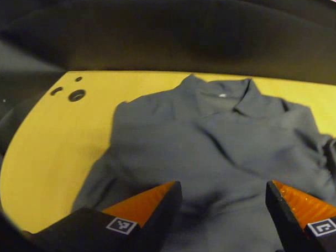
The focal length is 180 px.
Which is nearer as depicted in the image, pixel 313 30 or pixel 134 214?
pixel 134 214

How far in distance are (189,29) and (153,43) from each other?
0.10 meters

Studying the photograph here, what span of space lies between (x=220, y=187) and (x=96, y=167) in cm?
19.7

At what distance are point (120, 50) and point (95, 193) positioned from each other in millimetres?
371

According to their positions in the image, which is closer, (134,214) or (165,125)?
(134,214)

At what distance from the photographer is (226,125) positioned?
32.5 cm

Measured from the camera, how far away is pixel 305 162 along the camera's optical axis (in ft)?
0.75

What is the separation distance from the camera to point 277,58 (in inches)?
13.98

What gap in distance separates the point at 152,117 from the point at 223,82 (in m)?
0.21

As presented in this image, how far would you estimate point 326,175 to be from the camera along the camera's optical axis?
0.20 metres

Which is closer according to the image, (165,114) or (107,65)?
(165,114)

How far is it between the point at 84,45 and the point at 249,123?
471 mm

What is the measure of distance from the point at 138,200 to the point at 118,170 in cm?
16.6

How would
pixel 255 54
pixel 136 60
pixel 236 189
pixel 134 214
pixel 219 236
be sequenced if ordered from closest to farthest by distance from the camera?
pixel 134 214 → pixel 219 236 → pixel 236 189 → pixel 255 54 → pixel 136 60

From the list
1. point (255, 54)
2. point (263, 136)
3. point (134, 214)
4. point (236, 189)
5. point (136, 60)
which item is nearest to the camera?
point (134, 214)

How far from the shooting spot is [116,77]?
19.04 inches

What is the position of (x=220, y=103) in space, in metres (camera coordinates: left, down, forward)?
(-0.114, -0.057, 0.370)

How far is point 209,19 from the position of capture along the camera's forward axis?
0.973 feet

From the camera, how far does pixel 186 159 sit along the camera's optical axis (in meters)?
0.28

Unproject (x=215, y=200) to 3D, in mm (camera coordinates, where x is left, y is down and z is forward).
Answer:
(-56, 117, 218)

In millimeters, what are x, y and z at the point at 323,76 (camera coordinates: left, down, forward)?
(-468, -168, 366)

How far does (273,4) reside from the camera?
0.22m

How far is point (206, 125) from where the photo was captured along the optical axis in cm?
33.1
